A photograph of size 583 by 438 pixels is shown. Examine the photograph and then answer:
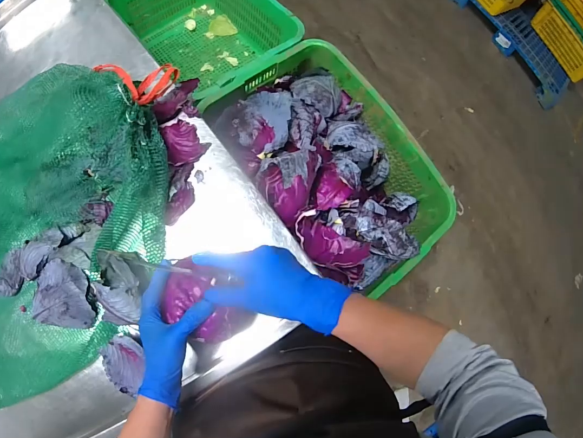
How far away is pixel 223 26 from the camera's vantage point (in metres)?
1.184

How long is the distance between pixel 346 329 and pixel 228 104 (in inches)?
24.79

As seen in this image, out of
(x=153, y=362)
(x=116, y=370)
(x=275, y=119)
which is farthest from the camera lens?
(x=275, y=119)

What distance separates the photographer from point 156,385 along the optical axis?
33.8 centimetres

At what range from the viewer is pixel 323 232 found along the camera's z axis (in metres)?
0.692

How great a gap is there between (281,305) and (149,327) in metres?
0.166

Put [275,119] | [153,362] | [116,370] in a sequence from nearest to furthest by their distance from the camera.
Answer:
1. [153,362]
2. [116,370]
3. [275,119]

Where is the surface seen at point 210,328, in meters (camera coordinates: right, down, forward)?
(-0.099, 0.137, 0.394)

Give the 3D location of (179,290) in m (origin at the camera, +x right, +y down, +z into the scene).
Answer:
(-0.136, 0.089, 0.392)

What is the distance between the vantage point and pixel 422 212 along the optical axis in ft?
3.238

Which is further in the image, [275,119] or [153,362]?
[275,119]

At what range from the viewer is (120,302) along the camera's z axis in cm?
46.3

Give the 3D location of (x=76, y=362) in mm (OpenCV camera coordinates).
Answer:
(-360, 253, 447)

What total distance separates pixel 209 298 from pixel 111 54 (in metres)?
0.557

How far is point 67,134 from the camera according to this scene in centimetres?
38.4

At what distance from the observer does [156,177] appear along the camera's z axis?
0.473 metres

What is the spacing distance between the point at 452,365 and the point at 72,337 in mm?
559

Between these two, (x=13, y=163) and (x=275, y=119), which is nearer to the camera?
(x=13, y=163)

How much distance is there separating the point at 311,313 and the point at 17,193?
1.863 ft

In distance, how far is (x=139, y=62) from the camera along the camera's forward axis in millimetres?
567

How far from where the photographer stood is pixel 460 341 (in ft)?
1.005

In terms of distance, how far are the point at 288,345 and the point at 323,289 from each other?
0.445 ft

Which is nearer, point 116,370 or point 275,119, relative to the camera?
point 116,370
